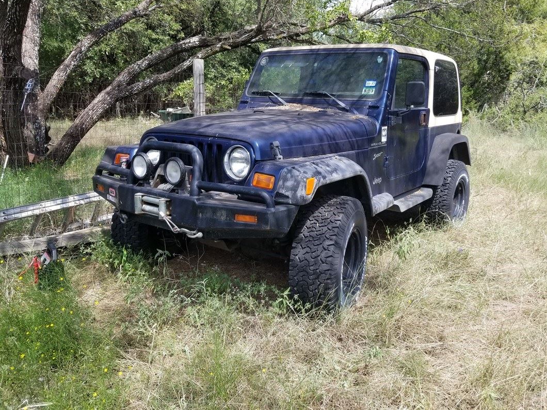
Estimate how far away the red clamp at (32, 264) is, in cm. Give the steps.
Opposite edges: (37, 256), (19, 276)
True size: about 18.2 cm
Size in the image = sqrt((37 - 19)^2 + (276 - 256)^2) = 27 px
Focal length: about 470 px
Depth = focal length * true size / size in the image = 470 * 18.2 / 27 = 316.8 cm
